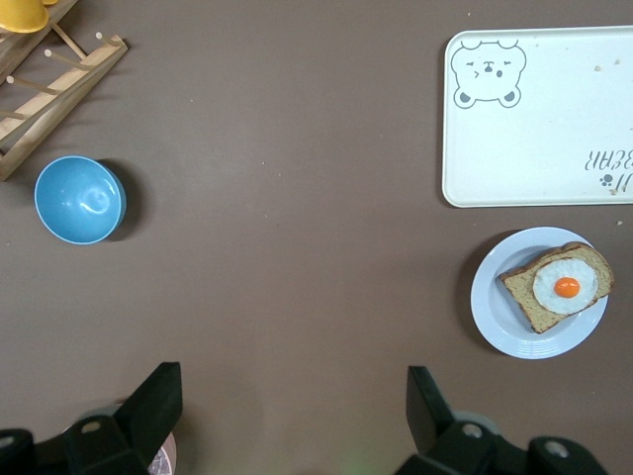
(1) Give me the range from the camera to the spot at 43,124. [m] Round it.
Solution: 0.59
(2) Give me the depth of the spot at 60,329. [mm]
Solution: 668
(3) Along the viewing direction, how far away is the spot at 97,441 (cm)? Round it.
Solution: 10
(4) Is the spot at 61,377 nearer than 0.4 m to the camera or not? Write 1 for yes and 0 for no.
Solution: 0
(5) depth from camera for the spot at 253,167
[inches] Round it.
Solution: 24
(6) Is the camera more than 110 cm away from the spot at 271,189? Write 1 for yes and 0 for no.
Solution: 0
